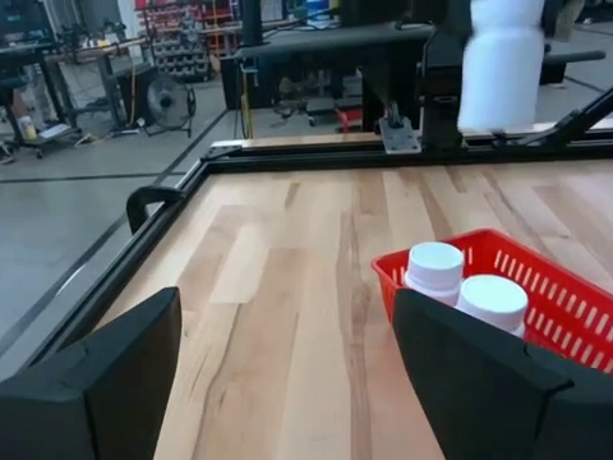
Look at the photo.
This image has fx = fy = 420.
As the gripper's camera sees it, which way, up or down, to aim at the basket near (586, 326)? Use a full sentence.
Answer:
To point right at the basket near (586, 326), the image-frame shift for the gripper is down.
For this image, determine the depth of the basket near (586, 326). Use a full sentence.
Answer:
From the viewpoint of this photo, the basket near (586, 326) is 26.8 cm away.
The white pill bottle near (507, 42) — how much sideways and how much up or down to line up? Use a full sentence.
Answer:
For a straight-on approach to the white pill bottle near (507, 42), shift the end effector 12.1 cm to the right and 7.6 cm up.
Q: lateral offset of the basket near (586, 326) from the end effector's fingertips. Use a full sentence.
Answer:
The lateral move that lines the hand up with the basket near (586, 326) is 20.9 cm to the right.
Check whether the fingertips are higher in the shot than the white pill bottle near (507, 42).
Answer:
No.
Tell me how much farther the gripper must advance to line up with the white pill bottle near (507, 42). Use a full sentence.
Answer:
The approach-axis offset between the TCP and the white pill bottle near (507, 42) is 13.6 cm.
